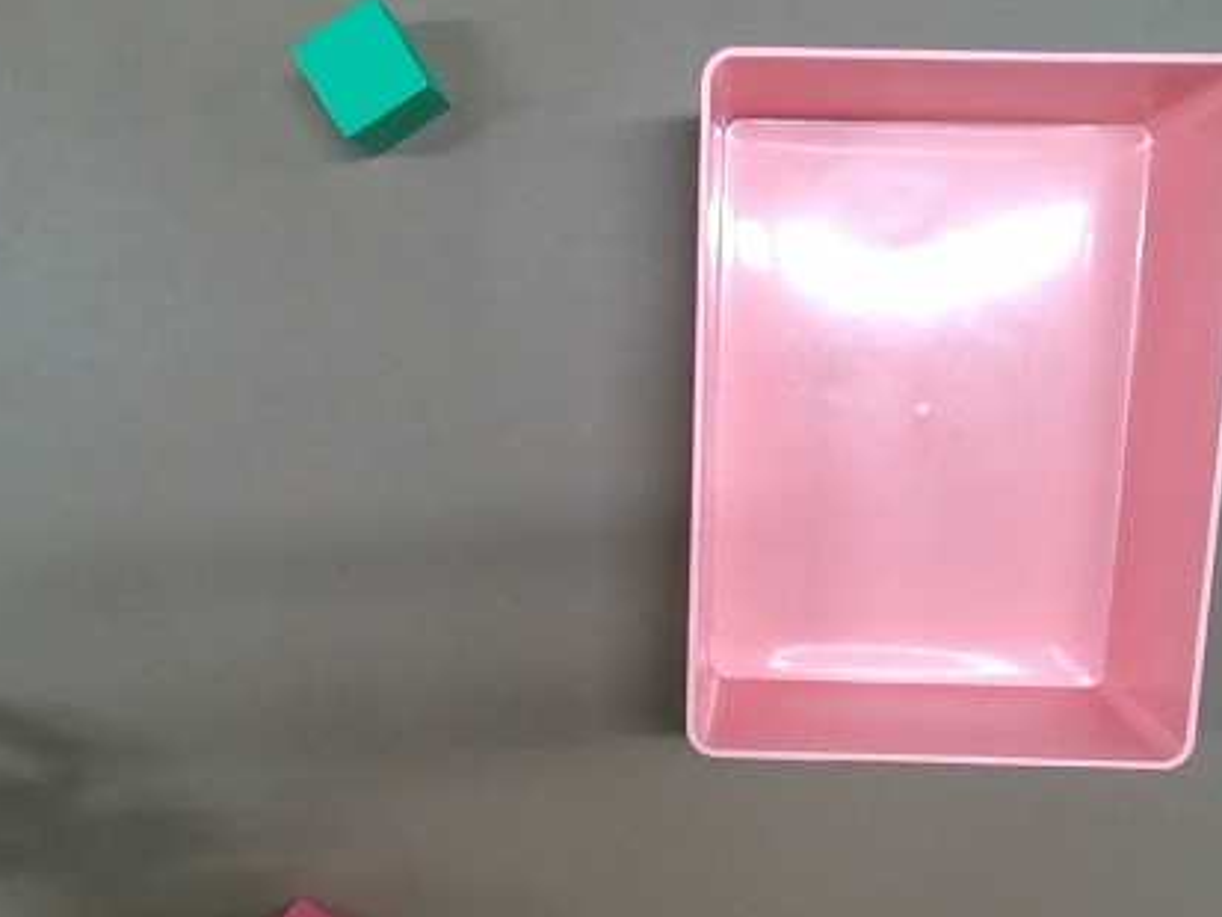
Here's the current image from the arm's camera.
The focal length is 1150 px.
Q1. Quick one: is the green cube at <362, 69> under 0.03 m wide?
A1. No.

